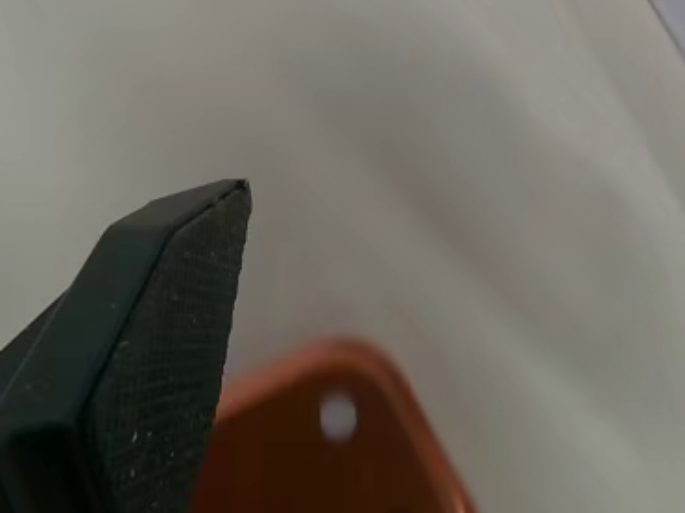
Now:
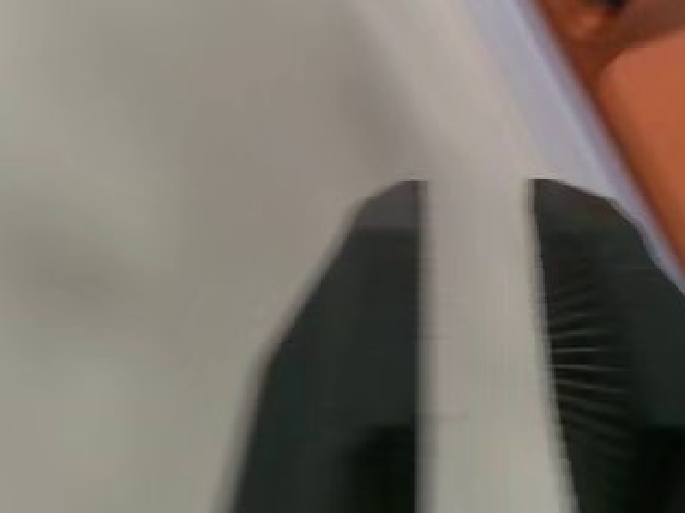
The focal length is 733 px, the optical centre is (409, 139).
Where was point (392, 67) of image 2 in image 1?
[625, 192]
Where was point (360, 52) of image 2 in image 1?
[591, 182]
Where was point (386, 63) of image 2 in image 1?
[619, 189]
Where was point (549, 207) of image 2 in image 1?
on the gripper
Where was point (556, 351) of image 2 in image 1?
on the gripper
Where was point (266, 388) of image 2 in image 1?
on the gripper
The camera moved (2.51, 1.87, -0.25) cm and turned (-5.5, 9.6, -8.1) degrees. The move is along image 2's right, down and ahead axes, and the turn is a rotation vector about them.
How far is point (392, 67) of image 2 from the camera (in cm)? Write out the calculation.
In image 1: (625, 192)
Lens distortion: small
Without the rotation = (625, 192) rotated by (5.5, -9.6, 8.1) degrees = (492, 141)
Parallax in x = 492 − 392 = 100 px
Pixels from centre = 492 − 409 = 83 px
Depth = (focal length × move right − pixels from centre × move ahead) / parallax = (733 × 2.51 − 83 × (-0.25)) / 100 = (1839.83 − (-20.75)) / 100 = 1860.58 / 100 = 18.6 cm
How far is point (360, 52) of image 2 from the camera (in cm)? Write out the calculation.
In image 1: (591, 182)
Lens distortion: small
Without the rotation = (591, 182) rotated by (5.5, -9.6, 8.1) degrees = (462, 127)
Parallax in x = 462 − 360 = 102 px
Pixels from centre = 462 − 409 = 53 px
Depth = (focal length × move right − pixels from centre × move ahead) / parallax = (733 × 2.51 − 53 × (-0.25)) / 102 = (1839.83 − (-13.25)) / 102 = 1853.08 / 102 = 18.2 cm
